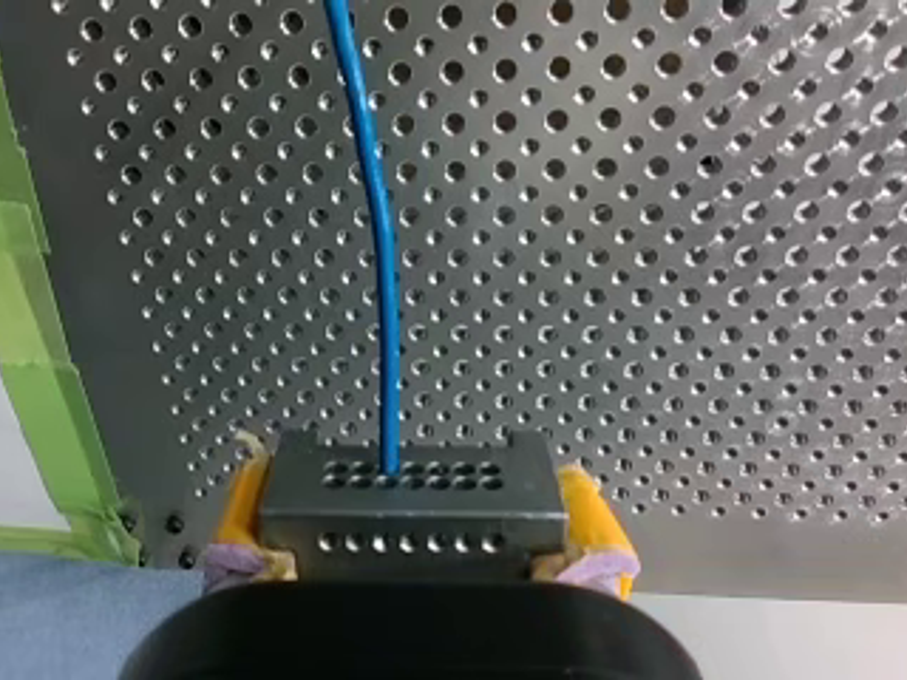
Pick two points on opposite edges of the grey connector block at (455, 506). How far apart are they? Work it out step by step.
Real size: about 4.1 cm
Edge pixels: (259, 504), (562, 508)
Size in pixels = sqrt((562 - 259)^2 + (508 - 504)^2) = 303 px
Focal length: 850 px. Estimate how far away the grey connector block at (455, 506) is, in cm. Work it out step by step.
Distance from the camera = focal length * real size / size in pixels = 850 * 4.1 / 303 = 11.5 cm
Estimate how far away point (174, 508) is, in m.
0.494
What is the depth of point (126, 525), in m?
0.505
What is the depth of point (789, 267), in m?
0.360
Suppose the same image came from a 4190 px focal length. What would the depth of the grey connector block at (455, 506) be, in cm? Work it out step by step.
Distance from the camera = focal length * real size / size in pixels = 4190 * 4.1 / 303 = 56.7 cm
